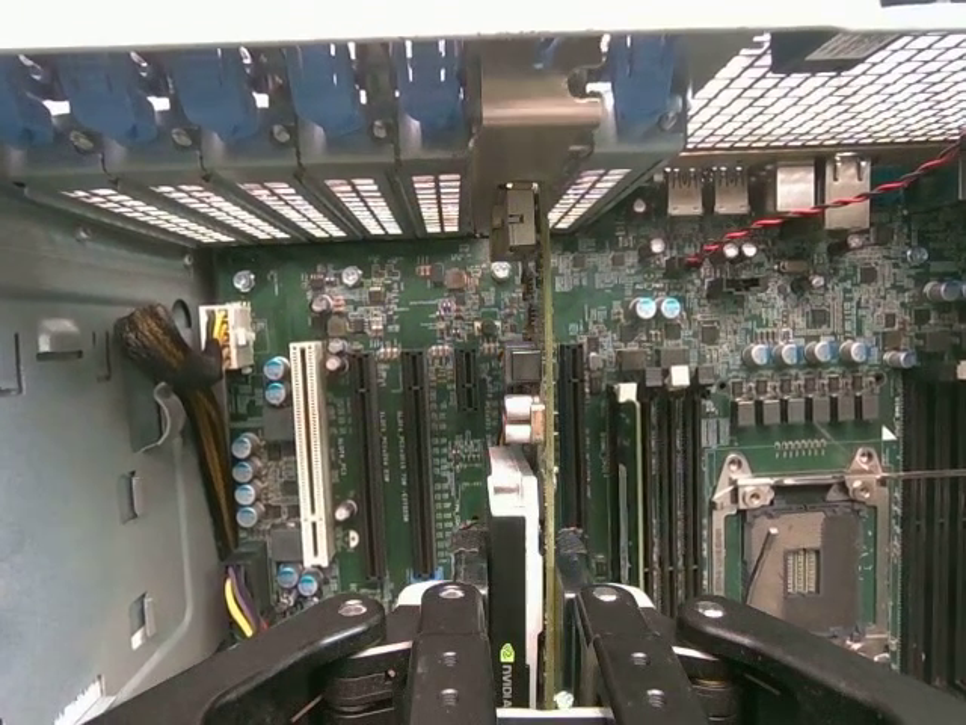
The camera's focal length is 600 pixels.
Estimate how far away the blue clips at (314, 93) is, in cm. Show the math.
Real size ≈ 1.2 cm
Endpoints: (293, 98), (354, 84)
Size in the image = √((354 - 293)² + (98 - 84)²) = 63 px
Depth = focal length × real size / size in the image = 600 × 1.2 / 63 = 11.4 cm
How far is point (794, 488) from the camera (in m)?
0.244
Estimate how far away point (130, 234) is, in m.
0.183
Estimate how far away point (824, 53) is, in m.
0.101
